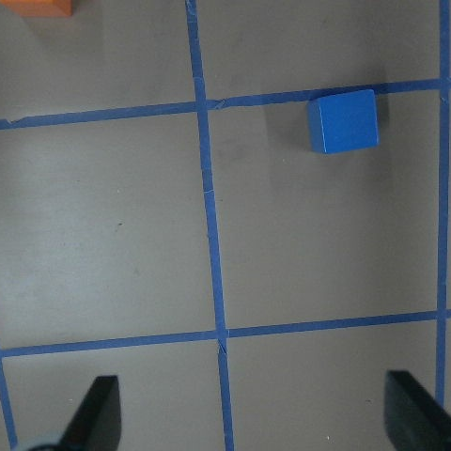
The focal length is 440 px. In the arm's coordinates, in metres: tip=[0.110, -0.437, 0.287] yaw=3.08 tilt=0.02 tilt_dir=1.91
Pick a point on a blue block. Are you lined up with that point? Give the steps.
Blue block: pixel (343, 122)
Where the gripper would land: (227, 245)
Offset right in the image ~ 0.103 m
Offset up in the image ~ 0.117 m
Image right, in the arm's axes = (cos(yaw), sin(yaw)) = (cos(3.08), sin(3.08)) = (-0.998, 0.062)
Image up, in the arm's axes = (-sin(yaw), cos(yaw)) = (-0.062, -0.998)
Move = offset right * image right + offset up * image up = 0.103 * (-0.998, 0.062) + 0.117 * (-0.062, -0.998) = (-0.110, -0.110) m
New position = tip + move = (0.110, -0.437) + (-0.110, -0.110) = (0.000, -0.547) m
Length of the move = sqrt((-0.110)**2 + (-0.110)**2) = 0.156 m
Lined up (within 0.02 m)? 0.156 >= 0.02, so no
